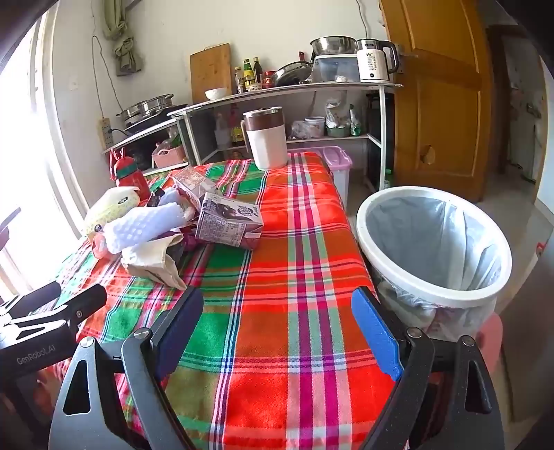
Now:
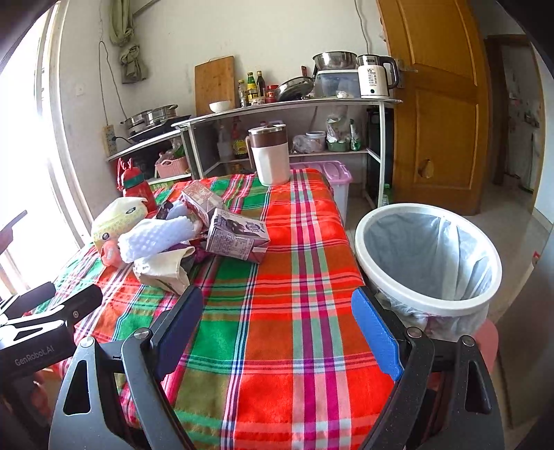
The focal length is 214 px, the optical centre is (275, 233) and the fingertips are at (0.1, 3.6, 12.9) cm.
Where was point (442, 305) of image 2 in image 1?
[451, 296]
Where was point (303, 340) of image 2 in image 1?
[299, 335]
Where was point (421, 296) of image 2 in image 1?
[428, 285]
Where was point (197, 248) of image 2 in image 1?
[187, 235]
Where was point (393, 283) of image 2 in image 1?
[399, 271]
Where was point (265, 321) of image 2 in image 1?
[258, 314]
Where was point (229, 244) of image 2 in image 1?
[220, 230]
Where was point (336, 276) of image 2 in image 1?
[336, 263]
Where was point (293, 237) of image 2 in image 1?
[289, 222]
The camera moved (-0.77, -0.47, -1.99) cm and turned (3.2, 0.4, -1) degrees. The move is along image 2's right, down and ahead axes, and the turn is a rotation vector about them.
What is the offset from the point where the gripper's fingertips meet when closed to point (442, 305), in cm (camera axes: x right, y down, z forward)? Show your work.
Match in image 1: (451, 296)
Lens distortion: too large to triangulate
Depth ~ 15.6 cm
Right of the camera ~ 16.8 cm
Down from the camera ~ 7.3 cm
Offset = (right, down, depth) - fingertips = (16.8, 7.3, 15.6) - (0.1, 3.6, 12.9) = (16.7, 3.7, 2.7) cm
Would closing now pinch that exact spot? no
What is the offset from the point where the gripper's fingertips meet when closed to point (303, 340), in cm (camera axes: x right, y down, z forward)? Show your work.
Match in image 1: (299, 335)
Lens distortion: too large to triangulate
Depth ~ 17.0 cm
Right of the camera ~ 2.5 cm
Down from the camera ~ 9.5 cm
Offset = (right, down, depth) - fingertips = (2.5, 9.5, 17.0) - (0.1, 3.6, 12.9) = (2.4, 5.9, 4.1) cm
Would closing now pinch that exact spot? no
